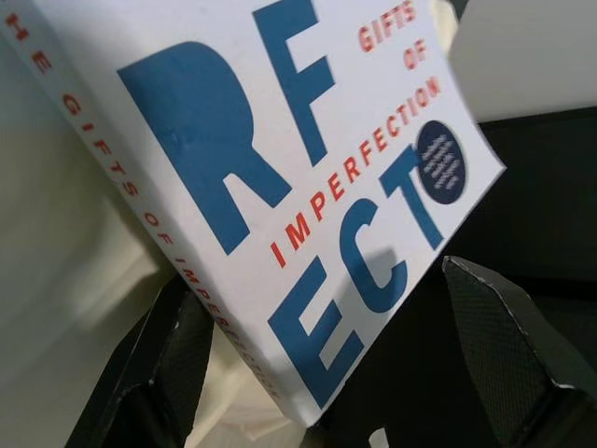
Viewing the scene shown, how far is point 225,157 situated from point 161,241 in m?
0.022

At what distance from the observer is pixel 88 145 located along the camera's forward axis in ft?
0.240

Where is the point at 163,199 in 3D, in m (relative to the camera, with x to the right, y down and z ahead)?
(-0.024, -0.005, 0.069)

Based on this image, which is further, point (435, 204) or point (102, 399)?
point (435, 204)

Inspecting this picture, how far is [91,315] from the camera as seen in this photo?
0.285 ft

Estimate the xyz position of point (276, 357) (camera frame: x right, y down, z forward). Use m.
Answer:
(-0.005, 0.032, 0.091)

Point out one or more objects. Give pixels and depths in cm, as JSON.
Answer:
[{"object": "book", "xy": [281, 178], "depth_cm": 9.0}]

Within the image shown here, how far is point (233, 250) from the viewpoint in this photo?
81 mm

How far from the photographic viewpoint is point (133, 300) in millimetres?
86

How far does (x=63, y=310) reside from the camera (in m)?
0.084

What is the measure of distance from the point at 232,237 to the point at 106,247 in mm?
29

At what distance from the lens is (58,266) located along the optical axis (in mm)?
80

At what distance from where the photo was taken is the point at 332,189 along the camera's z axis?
4.03 inches

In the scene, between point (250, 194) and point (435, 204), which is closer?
point (250, 194)

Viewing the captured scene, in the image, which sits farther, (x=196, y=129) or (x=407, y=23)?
(x=407, y=23)

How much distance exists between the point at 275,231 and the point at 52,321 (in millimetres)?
53

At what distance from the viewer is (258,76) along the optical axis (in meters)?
0.086
